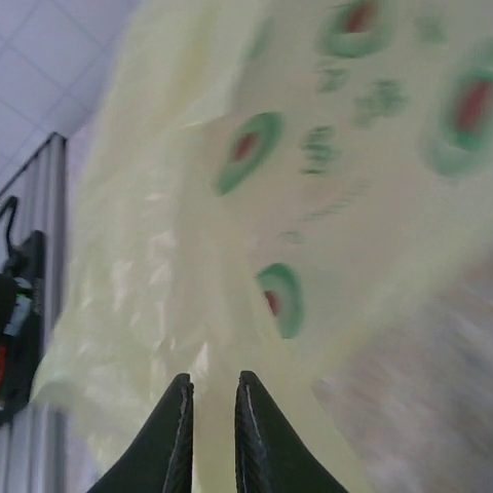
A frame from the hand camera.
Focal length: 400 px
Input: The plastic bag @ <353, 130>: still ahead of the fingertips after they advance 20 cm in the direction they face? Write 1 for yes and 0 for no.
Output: 0
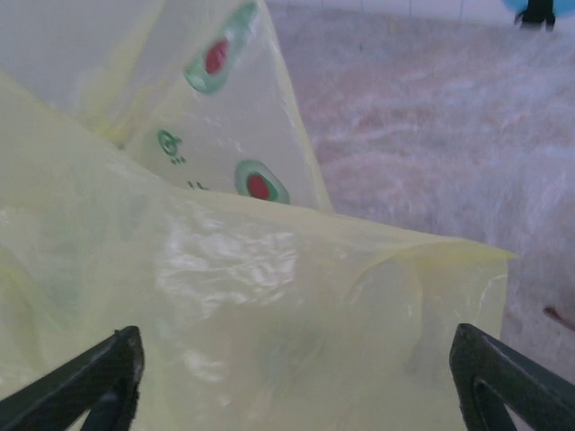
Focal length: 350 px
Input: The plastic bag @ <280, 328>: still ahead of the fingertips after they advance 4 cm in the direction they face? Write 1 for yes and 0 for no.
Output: 1
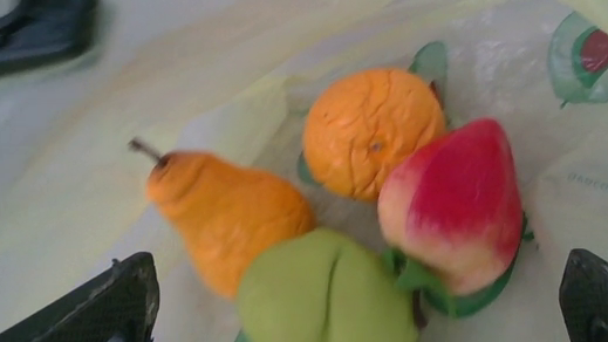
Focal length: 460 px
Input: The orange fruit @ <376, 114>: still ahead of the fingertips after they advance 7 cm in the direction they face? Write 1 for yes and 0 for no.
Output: 1
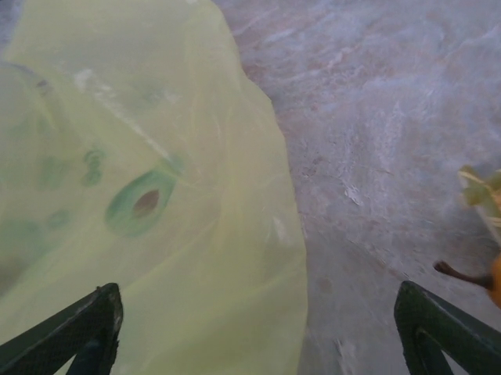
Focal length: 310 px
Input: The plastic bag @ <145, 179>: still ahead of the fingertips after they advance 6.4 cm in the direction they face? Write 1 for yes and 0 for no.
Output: 1
